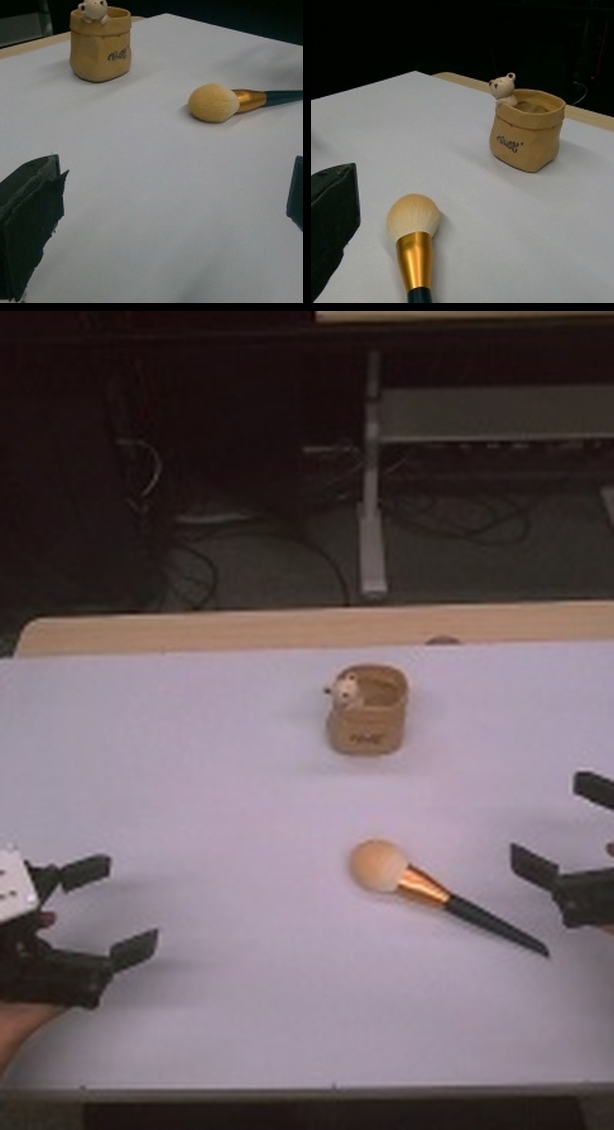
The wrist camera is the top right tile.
Does the tan pouch-shaped holder near <527, 129> fit in 98 millimetres of space side to side?
Answer: yes
From the camera, how far is the makeup brush near <413, 242>?
Answer: 214 millimetres
